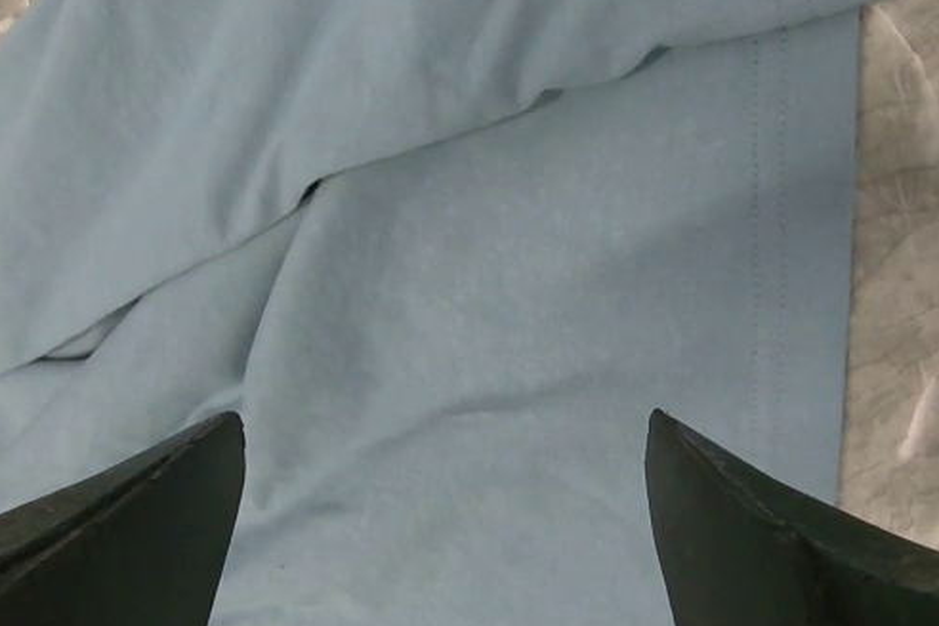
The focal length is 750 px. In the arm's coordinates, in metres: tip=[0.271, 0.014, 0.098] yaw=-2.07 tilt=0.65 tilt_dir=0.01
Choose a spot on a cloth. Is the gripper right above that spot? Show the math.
Cloth: at (563, 102)
Spot straight below the gripper: (554, 313)
Error right in the picture ≈ 0.000 m
Error up in the picture ≈ 0.062 m
Picture right, in the arm's axes = (cos(yaw), sin(yaw)) = (cos(-2.07), sin(-2.07)) = (-0.479, -0.878)
Picture up, in the arm's axes = (-sin(yaw), cos(yaw)) = (0.878, -0.479)
Move = error right · picture right + error up · picture up = 0.000 · (-0.479, -0.878) + 0.062 · (0.878, -0.479) = (0.054, -0.030) m
Target = tip + move = (0.271, 0.014) + (0.054, -0.030) = (0.325, -0.016) m
Distance to move = √(0.054² + (-0.030)²) = 0.062 m
Lined up (within 0.02 m)? 0.062 ≥ 0.02, so no
